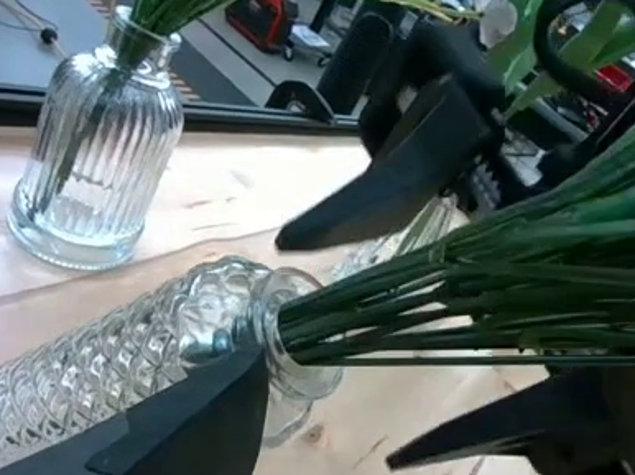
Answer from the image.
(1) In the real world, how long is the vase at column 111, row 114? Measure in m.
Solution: 0.126 m.
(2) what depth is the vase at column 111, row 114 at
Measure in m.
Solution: 0.250 m.
